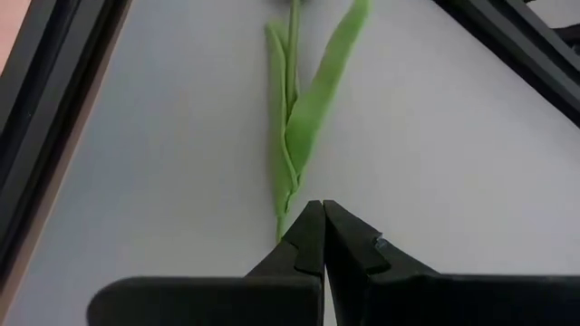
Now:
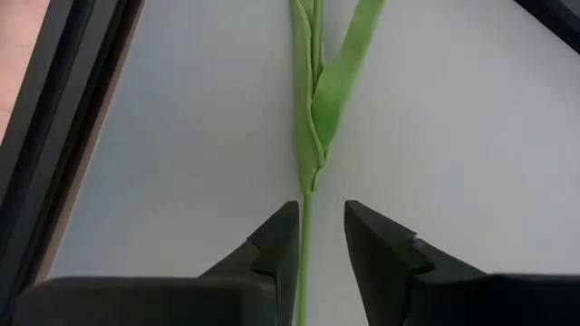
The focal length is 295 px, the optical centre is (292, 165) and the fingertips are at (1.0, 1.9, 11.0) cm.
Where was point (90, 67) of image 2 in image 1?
[69, 75]
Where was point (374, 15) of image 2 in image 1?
[343, 57]
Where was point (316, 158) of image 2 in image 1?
[290, 184]
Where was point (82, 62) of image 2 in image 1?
[61, 69]
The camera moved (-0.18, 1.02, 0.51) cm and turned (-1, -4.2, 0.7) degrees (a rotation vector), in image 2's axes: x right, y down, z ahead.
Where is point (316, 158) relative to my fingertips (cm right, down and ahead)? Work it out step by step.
In image 1: (290, 184)
Lens distortion: small
Corrected for the turn = (290, 184) rotated by (1, 4.2, -0.7) degrees = (312, 179)
Shift in y = 179 - 158 = 21 px
Pixels from centre = 179 - 165 = 14 px
Depth = (focal length * move down - pixels from centre * move ahead) / shift = (295 * 1.02 - 14 * 0.51) / 21 = (300.9 - 7.14) / 21 = 293.76 / 21 = 14.0 cm
Right of the camera = (x - centre x) * depth / focal length = (316 - 292) * 14.0 / 295 = 1.1 cm
Down from the camera = (y - centre y) * depth / focal length = (158 - 165) * 14.0 / 295 = -0.3 cm
From the fingertips = (right, down, depth) - fingertips = (1.1, -0.3, 14.0) - (1.0, 1.9, 11.0) = (0.1, -2.2, 3.0) cm
Is that point where the fingertips would close? no
